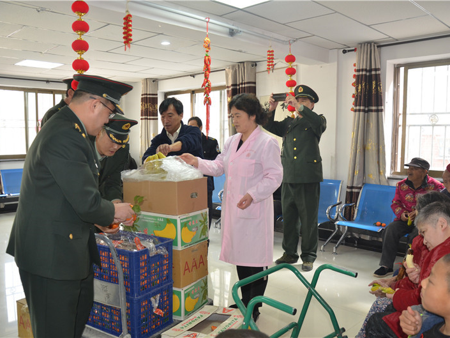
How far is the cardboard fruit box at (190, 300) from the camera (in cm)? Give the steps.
Endpoints: (206, 276), (173, 318)
Actual size ≈ 36.2 cm
Apparent size = √((206 - 173)² + (318 - 276)²) = 53 px
Focal length ≈ 380 px
Depth = focal length · actual size / apparent size = 380 · 36.2 / 53 = 259.5 cm
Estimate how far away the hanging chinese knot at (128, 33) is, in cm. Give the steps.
Endpoints: (127, 10), (127, 49)
Actual size ≈ 31.7 cm
Apparent size = 49 - 10 = 39 px
Depth = focal length · actual size / apparent size = 380 · 31.7 / 39 = 308.9 cm
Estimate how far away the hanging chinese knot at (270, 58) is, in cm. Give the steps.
Endpoints: (270, 47), (270, 72)
Actual size ≈ 30.3 cm
Apparent size = 72 - 47 = 25 px
Depth = focal length · actual size / apparent size = 380 · 30.3 / 25 = 460.6 cm
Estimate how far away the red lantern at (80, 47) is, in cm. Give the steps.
Endpoints: (71, 46), (88, 46)
Actual size ≈ 14.2 cm
Apparent size = 88 - 71 = 17 px
Depth = focal length · actual size / apparent size = 380 · 14.2 / 17 = 317.4 cm
